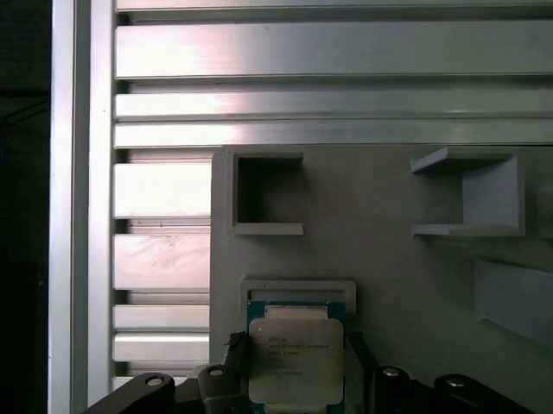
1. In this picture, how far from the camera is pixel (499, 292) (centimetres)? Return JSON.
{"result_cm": 16.4}
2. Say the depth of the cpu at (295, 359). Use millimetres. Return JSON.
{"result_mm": 150}
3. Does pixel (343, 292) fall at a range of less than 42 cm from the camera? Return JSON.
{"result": true}
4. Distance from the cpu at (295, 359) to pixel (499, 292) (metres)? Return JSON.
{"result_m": 0.103}
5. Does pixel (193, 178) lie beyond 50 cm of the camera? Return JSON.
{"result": false}
